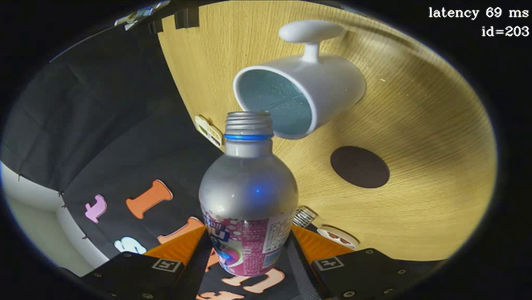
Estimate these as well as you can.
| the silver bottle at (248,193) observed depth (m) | 0.086 |
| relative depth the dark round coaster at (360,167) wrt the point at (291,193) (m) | 0.090 |
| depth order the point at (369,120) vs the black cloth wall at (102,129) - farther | black cloth wall at (102,129) |
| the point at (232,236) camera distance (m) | 0.091 |
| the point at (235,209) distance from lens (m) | 0.085 |
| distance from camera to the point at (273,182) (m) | 0.092 |
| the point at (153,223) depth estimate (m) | 0.569 |
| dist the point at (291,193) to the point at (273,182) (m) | 0.015 |
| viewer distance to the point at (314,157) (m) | 0.251 |
